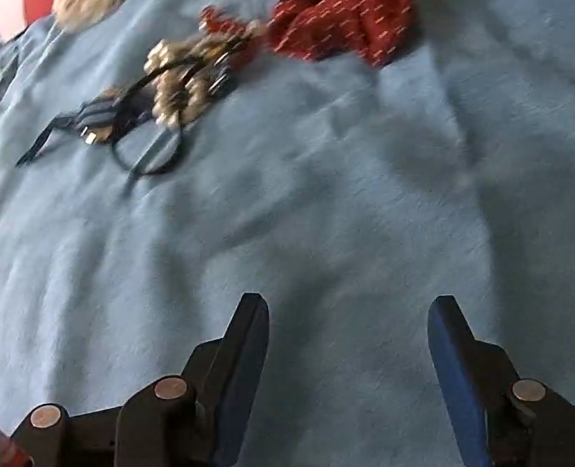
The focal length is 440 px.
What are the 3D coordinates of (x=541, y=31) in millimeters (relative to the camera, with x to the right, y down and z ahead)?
(120, -95, 165)

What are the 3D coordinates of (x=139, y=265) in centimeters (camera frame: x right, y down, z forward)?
(-7.6, 1.8, 21.6)

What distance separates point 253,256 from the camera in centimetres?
18.8

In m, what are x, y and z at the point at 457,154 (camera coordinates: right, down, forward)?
(0.068, -0.031, 0.163)

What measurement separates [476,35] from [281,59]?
0.113m

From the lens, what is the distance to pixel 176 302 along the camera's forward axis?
194 mm

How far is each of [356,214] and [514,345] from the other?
0.081 m

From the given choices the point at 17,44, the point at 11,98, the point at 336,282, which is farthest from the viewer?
the point at 17,44

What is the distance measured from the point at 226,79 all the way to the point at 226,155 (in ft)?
0.186

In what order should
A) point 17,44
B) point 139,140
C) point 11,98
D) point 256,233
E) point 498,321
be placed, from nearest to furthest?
point 498,321, point 256,233, point 139,140, point 11,98, point 17,44

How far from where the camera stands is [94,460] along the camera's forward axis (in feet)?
0.236

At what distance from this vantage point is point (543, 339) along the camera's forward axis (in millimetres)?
120

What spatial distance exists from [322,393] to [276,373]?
0.065ft

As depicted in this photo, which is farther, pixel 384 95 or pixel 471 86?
pixel 384 95

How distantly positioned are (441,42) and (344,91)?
5.5cm

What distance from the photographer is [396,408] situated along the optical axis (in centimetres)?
13.4

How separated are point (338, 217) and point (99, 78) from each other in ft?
0.803

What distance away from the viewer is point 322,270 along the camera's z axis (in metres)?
0.170

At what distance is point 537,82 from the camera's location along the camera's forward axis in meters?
0.156

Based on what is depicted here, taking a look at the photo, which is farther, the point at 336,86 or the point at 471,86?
the point at 336,86

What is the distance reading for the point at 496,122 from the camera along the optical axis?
0.159 metres

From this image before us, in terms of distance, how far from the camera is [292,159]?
0.204 m

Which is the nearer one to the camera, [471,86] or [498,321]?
[498,321]
